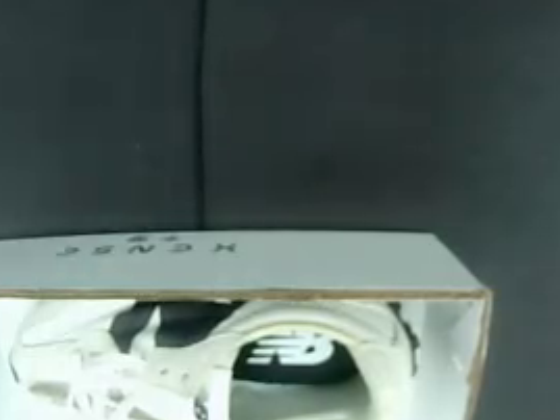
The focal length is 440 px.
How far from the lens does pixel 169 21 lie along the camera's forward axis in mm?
271

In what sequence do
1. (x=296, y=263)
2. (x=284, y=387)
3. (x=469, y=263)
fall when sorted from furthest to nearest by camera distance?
(x=469, y=263) → (x=284, y=387) → (x=296, y=263)

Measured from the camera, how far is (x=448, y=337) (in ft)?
0.780

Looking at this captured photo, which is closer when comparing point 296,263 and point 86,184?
point 296,263

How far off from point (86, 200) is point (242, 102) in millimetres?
131

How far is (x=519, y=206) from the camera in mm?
279

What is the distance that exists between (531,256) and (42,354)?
35.4cm

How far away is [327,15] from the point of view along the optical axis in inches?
10.40

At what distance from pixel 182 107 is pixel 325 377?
7.80 inches

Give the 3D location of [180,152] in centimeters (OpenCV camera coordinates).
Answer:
(-6.7, -3.9, 28.9)

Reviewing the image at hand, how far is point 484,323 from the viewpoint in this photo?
19.3 centimetres

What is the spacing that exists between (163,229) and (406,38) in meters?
0.206

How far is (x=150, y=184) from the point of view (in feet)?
0.967

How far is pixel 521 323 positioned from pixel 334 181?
184mm

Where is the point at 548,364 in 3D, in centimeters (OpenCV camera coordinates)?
(22.4, 12.6, 30.3)

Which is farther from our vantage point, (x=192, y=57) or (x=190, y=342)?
(x=192, y=57)

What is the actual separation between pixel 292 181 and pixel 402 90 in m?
0.093

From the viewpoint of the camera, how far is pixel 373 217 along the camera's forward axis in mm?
289

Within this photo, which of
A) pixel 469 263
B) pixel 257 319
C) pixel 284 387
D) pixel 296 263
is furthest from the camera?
pixel 469 263

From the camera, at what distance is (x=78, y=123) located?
289 mm

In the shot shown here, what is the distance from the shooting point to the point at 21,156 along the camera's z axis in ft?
0.971

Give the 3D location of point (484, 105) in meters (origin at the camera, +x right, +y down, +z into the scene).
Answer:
(0.132, -0.075, 0.268)
